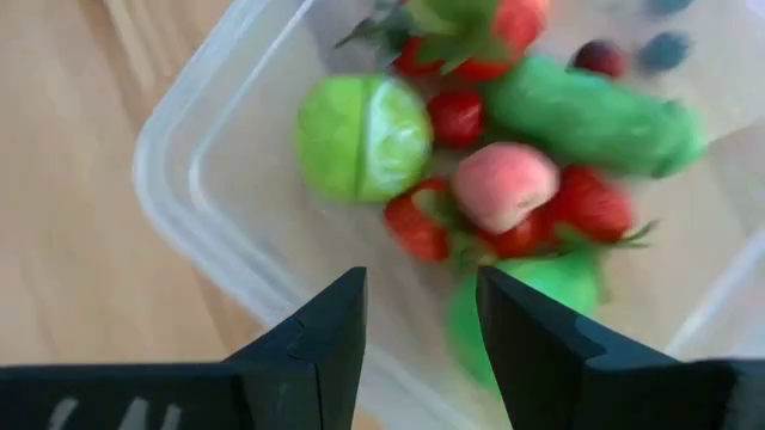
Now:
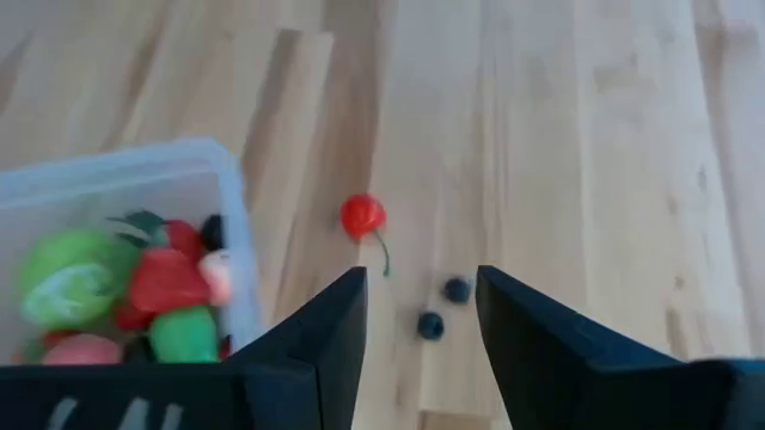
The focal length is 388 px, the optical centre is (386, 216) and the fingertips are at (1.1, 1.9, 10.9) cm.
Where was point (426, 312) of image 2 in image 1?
[656, 38]
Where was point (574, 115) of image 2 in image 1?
out of view
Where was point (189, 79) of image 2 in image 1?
out of view
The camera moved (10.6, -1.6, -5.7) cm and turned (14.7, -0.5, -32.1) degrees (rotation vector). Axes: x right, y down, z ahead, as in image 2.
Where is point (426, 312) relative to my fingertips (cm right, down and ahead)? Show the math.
Match in image 1: (656, 38)
Lens distortion: small
Without the rotation = (656, 38) rotated by (-14.7, 0.5, 32.1) degrees = (678, 305)
Parallax in x = 678 - 426 = 252 px
Pixels from centre = 678 - 386 = 292 px
Depth = (focal length * move right - pixels from centre * move ahead) / parallax = (388 * 10.6 - 292 * (-5.7)) / 252 = (4112.8 - (-1664.4)) / 252 = 5777.2 / 252 = 22.9 cm
Right of the camera = (x - centre x) * depth / focal length = (426 - 386) * 22.9 / 388 = 2.4 cm
Down from the camera = (y - centre y) * depth / focal length = (312 - 216) * 22.9 / 388 = 5.7 cm
Offset = (right, down, depth) - fingertips = (2.4, 5.7, 22.9) - (1.1, 1.9, 10.9) = (1.3, 3.8, 12.0) cm
Between the fingers? no
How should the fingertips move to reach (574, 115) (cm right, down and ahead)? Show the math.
Match in image 1: out of view, so can't triangulate
Depth ≈ 26.0 cm
Right of the camera = (x - centre x) * depth / focal length = (574 - 386) * 26.0 / 388 = 12.6 cm
Down from the camera = (y - centre y) * depth / focal length = (115 - 216) * 26.0 / 388 = -6.8 cm
Offset = (right, down, depth) - fingertips = (12.6, -6.8, 26.0) - (1.1, 1.9, 10.9) = (11.5, -8.7, 15.1) cm
Between the fingers? no
